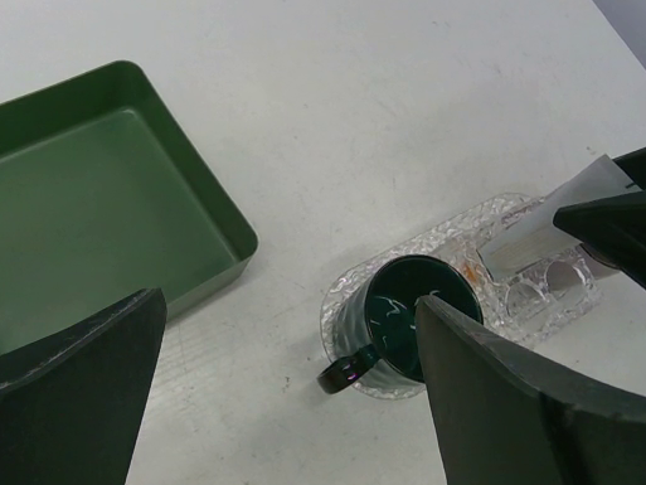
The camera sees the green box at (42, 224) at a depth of 0.363 m.
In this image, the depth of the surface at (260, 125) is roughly 0.454 m.
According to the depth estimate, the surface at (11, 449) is 0.073 m from the camera.
